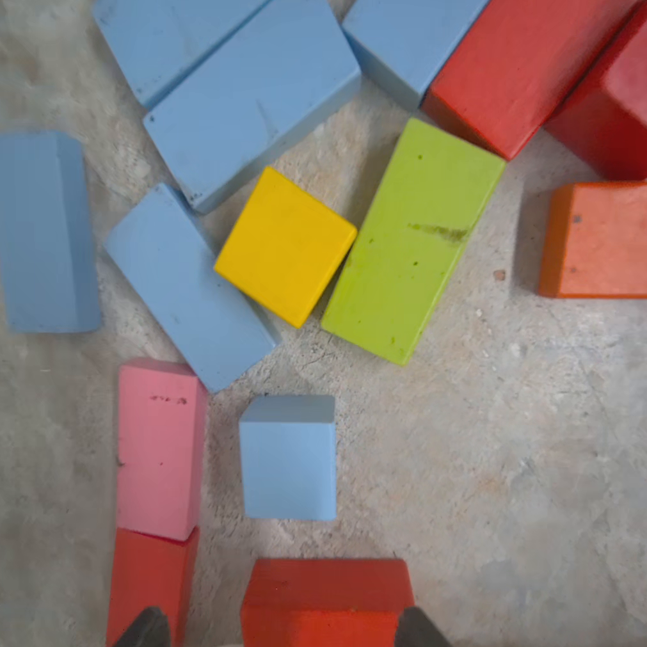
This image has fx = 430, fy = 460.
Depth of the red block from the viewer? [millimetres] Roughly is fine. About 140 millimetres
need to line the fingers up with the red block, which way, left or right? Right
